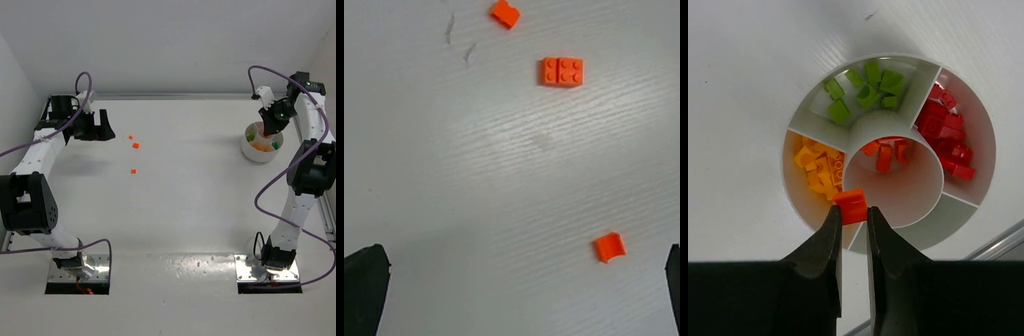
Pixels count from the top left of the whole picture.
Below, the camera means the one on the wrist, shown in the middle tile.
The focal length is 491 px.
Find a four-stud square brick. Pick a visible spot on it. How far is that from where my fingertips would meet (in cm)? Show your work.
Where the fingertips would meet: at (525, 259), depth: about 14.9 cm
Four-stud square brick: at (563, 71), depth: about 30.6 cm
Ahead = object depth - fingertip depth = 30.6 - 14.9 = 15.7 cm
Right of the fingertips: about 1.7 cm
Down from the fingertips: about -9.7 cm
Straight-line distance = sqrt(ahead^2 + right^2 + down^2) = sqrt(15.7^2 + 1.7^2 + (-9.7)^2) = 18.5 cm
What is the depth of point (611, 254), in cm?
32.9
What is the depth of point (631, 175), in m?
0.335
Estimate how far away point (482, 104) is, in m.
0.301
